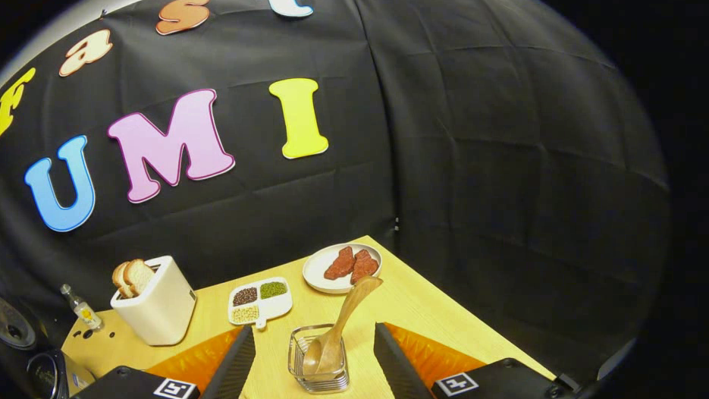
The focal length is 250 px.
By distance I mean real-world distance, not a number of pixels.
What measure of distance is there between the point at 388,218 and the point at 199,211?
30.18 inches

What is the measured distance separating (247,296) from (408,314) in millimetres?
387

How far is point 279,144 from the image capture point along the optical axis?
74.3 cm

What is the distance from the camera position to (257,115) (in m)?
0.69

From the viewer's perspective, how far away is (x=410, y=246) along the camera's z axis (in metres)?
1.06

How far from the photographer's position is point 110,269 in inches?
17.85

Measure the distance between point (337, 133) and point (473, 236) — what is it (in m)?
0.66

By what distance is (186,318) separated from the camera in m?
0.41

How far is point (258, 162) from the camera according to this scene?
716 mm

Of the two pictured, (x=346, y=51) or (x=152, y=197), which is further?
(x=346, y=51)

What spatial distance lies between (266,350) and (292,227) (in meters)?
0.52

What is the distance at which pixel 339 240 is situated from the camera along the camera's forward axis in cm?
94.0

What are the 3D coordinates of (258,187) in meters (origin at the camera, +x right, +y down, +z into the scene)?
(-0.305, -0.047, 0.729)

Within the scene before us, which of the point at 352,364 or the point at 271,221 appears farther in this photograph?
the point at 271,221

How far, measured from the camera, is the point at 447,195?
88.0 cm

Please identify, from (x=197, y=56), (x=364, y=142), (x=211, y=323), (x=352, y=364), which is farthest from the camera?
(x=364, y=142)

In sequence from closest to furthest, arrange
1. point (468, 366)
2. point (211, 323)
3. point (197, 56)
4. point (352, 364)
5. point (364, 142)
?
point (468, 366), point (352, 364), point (211, 323), point (197, 56), point (364, 142)

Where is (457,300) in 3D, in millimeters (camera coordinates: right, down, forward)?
(478, 483, 917)

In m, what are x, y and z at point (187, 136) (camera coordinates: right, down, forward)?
(-0.481, -0.232, 0.573)

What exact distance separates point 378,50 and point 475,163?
0.66 meters

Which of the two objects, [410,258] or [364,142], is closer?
[364,142]

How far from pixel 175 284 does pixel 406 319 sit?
53.8 cm

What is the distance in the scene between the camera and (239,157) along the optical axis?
2.230 feet
